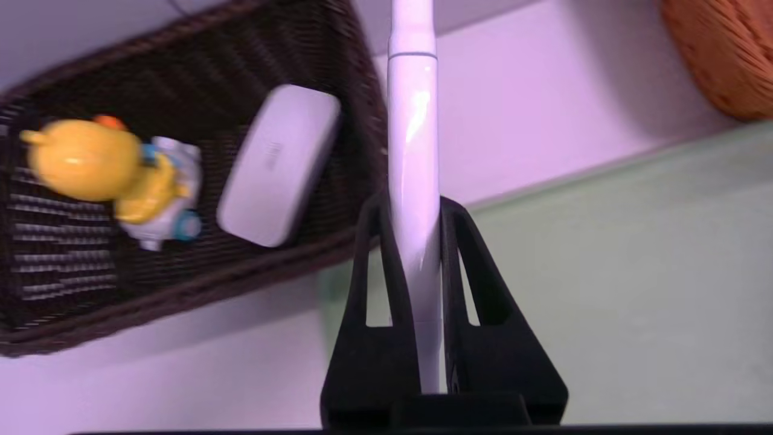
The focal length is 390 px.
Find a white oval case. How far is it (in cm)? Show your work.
Pixel: (278, 163)
Opposite edges: (244, 239), (313, 89)
Size in the image = √((313 − 244)² + (239 − 89)²) = 165 px
Real size ≈ 12.9 cm
Distance from the camera = focal length × real size / size in the image = 390 × 12.9 / 165 = 30.5 cm
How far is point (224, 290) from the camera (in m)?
0.22
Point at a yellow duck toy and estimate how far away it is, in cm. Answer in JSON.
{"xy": [85, 159], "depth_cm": 23.9}
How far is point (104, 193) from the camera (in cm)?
25.6
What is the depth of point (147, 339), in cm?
34.0
